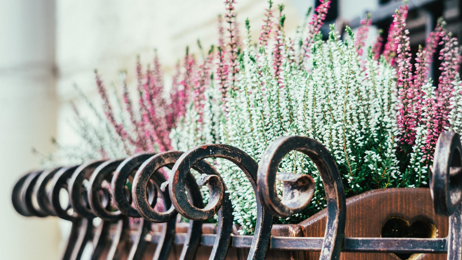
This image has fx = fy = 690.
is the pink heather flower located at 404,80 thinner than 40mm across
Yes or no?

yes

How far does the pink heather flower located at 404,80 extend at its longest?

That's around 171mm.

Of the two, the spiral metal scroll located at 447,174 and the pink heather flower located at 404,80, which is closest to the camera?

The spiral metal scroll, by the look of it.

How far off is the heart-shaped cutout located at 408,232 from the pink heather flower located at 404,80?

It comes to 183mm.

